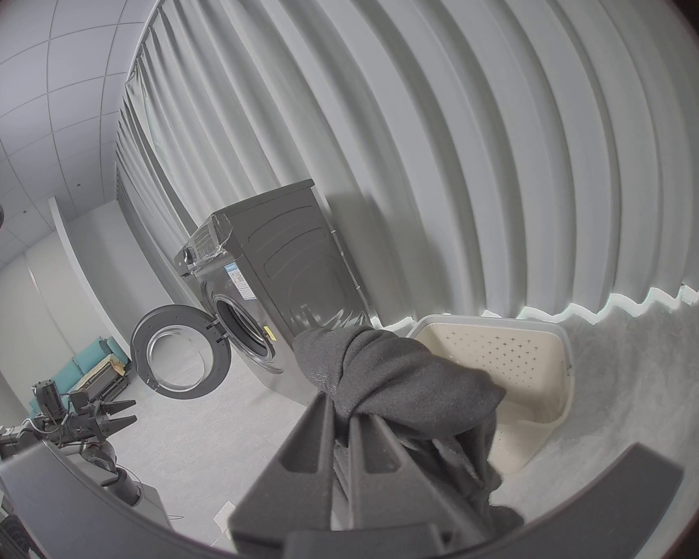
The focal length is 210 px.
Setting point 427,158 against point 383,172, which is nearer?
point 427,158

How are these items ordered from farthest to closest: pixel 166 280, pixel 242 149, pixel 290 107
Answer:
pixel 166 280
pixel 242 149
pixel 290 107

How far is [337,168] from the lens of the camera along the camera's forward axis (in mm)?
859

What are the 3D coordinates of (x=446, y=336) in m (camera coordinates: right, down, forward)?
(0.286, 0.168, 0.592)

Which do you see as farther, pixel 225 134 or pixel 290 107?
pixel 225 134

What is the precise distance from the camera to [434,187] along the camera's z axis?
0.707 metres

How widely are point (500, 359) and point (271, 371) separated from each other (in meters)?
0.827

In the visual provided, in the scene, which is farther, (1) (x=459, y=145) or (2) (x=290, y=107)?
(2) (x=290, y=107)

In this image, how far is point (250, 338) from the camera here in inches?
35.35

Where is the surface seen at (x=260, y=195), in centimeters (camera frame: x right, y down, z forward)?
(-25.2, -24.1, 55.8)

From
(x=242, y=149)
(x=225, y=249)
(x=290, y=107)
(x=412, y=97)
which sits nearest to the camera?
(x=225, y=249)

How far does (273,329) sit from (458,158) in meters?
0.835

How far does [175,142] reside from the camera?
1156mm

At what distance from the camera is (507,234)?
2.146ft

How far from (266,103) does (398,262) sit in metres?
0.986

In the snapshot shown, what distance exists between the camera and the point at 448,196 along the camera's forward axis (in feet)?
2.255

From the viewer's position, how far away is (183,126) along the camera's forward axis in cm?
101.1

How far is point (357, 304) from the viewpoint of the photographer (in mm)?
878

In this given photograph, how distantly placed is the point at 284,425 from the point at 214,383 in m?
0.383

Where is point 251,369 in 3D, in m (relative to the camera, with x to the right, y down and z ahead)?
(-0.519, 0.487, 1.029)

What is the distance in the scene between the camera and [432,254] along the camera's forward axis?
0.911m

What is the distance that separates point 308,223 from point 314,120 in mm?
491

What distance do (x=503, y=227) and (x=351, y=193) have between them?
0.618m
